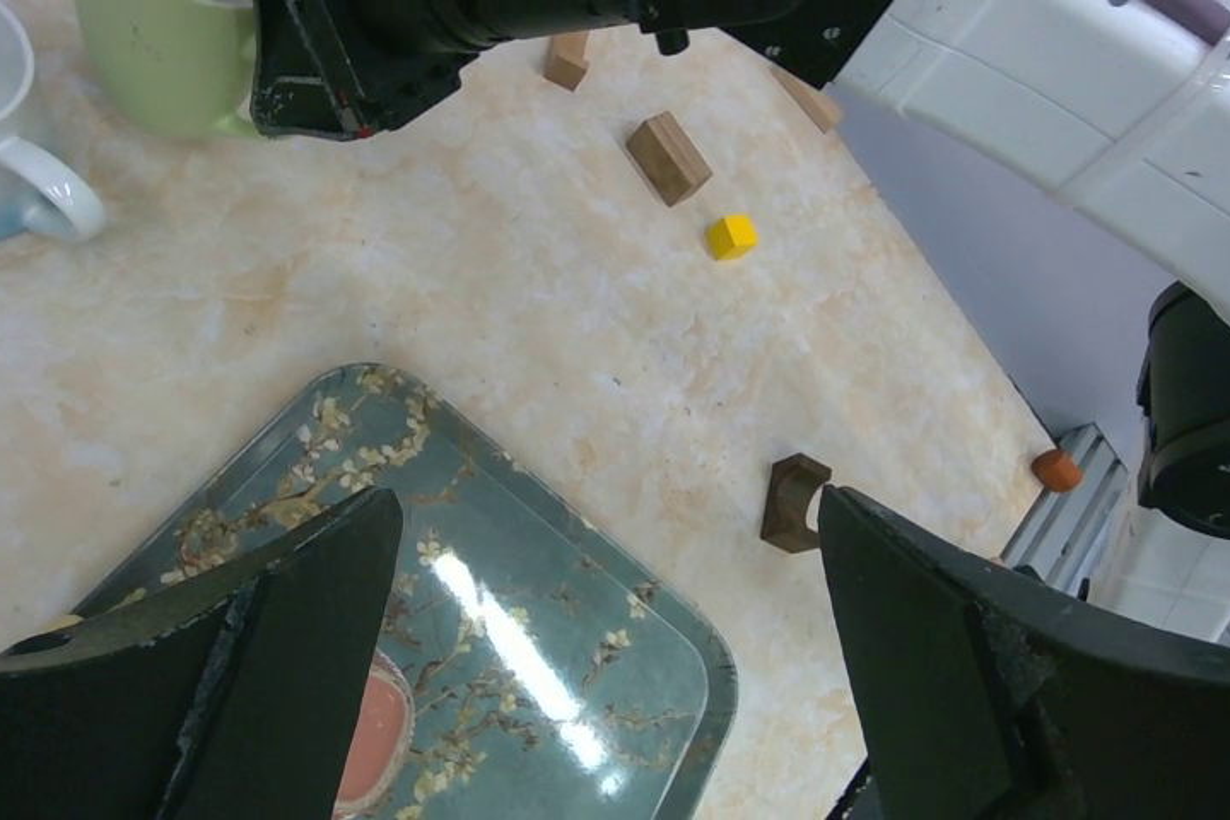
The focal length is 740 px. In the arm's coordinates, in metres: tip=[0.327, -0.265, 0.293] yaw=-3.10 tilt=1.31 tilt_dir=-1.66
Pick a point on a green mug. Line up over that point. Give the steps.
Green mug: at (169, 58)
Where the gripper would land: (375, 643)
Offset right in the image ≈ -0.136 m
Offset up in the image ≈ 0.229 m
Image right, in the arm's axes = (cos(yaw), sin(yaw)) = (cos(-3.10), sin(-3.10)) = (-0.999, -0.042)
Image up, in the arm's axes = (-sin(yaw), cos(yaw)) = (0.042, -0.999)
Move = offset right * image right + offset up * image up = -0.136 * (-0.999, -0.042) + 0.229 * (0.042, -0.999) = (0.145, -0.223) m
Target = tip + move = (0.327, -0.265) + (0.145, -0.223) = (0.472, -0.488) m
Distance to move = sqrt(0.145^2 + (-0.223)^2) = 0.266 m
Lined up before the move (within 0.02 m)? 0.266 >= 0.02, so no
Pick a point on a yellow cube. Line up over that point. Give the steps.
Yellow cube: at (733, 236)
Where the gripper would land: (375, 643)
Offset right in the image ≈ 0.221 m
Offset up in the image ≈ 0.301 m
Image right, in the arm's axes = (cos(yaw), sin(yaw)) = (cos(-3.10), sin(-3.10)) = (-0.999, -0.042)
Image up, in the arm's axes = (-sin(yaw), cos(yaw)) = (0.042, -0.999)
Move = offset right * image right + offset up * image up = 0.221 * (-0.999, -0.042) + 0.301 * (0.042, -0.999) = (-0.208, -0.310) m
Target = tip + move = (0.327, -0.265) + (-0.208, -0.310) = (0.119, -0.575) m
Distance to move = sqrt((-0.208)^2 + (-0.310)^2) = 0.373 m
Lined up before the move (within 0.02 m)? 0.373 >= 0.02, so no
